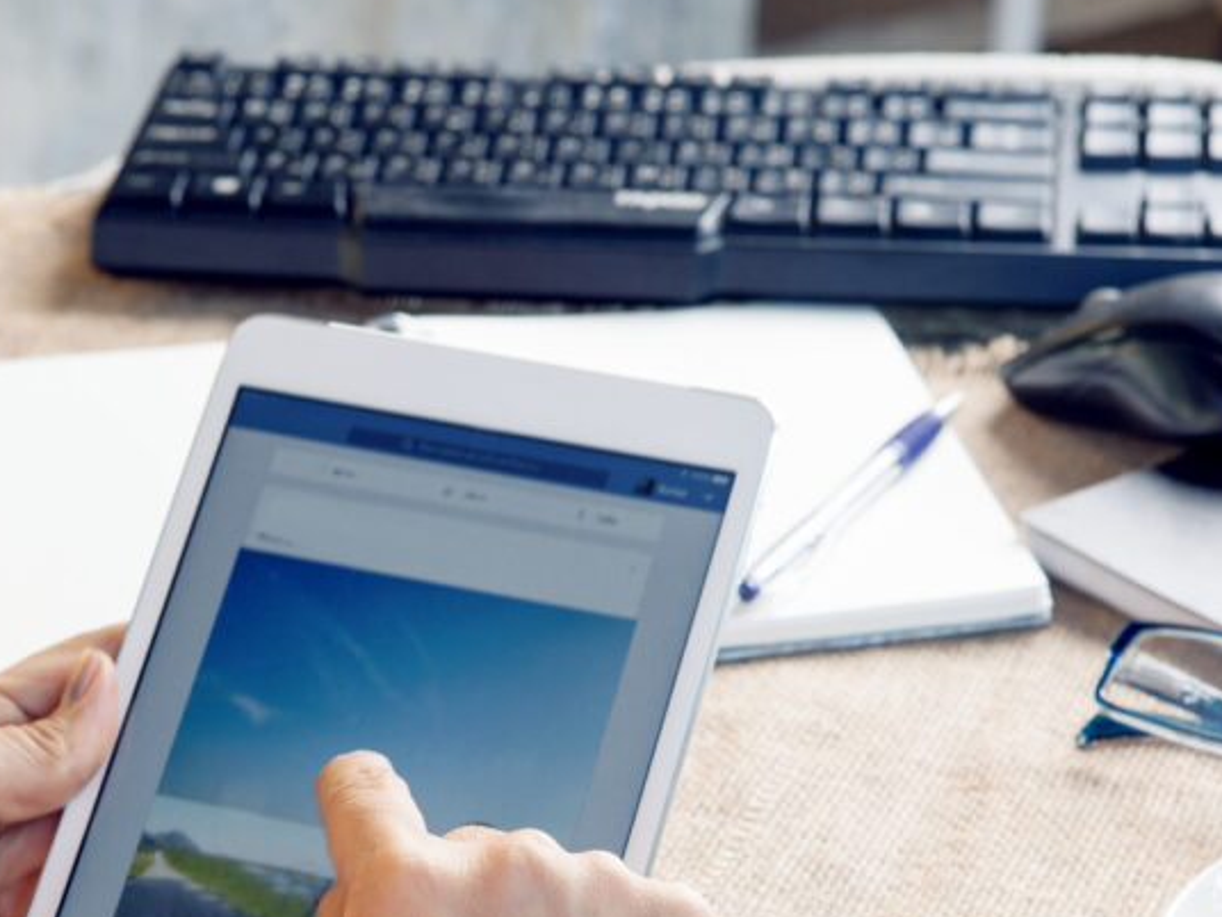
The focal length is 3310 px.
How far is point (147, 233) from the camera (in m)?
0.921
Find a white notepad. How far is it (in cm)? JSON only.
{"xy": [119, 445], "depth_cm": 83.3}
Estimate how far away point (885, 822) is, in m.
0.724
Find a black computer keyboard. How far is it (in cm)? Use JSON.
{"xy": [831, 185], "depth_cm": 91.2}
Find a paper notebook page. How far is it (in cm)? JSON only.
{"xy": [810, 459], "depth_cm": 82.2}
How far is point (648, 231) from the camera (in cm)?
89.4
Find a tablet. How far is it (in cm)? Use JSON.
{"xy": [386, 642], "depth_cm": 69.5}
